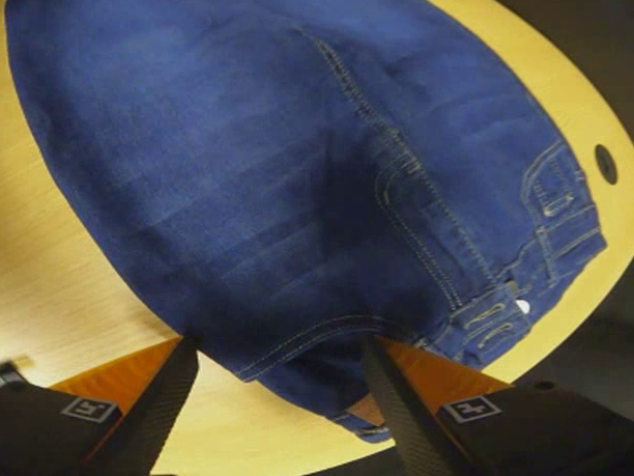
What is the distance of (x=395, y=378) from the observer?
10.9 cm

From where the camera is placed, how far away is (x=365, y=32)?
0.575 feet

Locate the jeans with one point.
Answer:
[258,128]

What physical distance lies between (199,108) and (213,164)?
0.113 feet

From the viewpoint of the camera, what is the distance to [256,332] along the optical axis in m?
0.156

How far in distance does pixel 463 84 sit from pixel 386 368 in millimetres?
203

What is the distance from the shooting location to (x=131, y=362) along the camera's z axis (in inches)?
4.07

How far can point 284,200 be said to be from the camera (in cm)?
16.1

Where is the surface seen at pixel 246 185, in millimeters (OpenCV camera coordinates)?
(-34, -29, 154)

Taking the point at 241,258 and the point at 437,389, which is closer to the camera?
the point at 437,389

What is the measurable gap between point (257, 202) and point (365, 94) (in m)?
0.096

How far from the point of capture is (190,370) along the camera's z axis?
0.421 ft

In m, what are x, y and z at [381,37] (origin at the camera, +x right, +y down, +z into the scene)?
(0.047, -0.147, 0.177)

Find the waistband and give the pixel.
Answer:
(507, 304)

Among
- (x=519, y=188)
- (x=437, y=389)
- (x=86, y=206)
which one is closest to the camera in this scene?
(x=437, y=389)

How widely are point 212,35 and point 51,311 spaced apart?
205 mm

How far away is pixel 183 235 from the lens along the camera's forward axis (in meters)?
0.145

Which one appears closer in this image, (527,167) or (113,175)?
(113,175)

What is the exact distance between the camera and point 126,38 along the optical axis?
0.133 meters
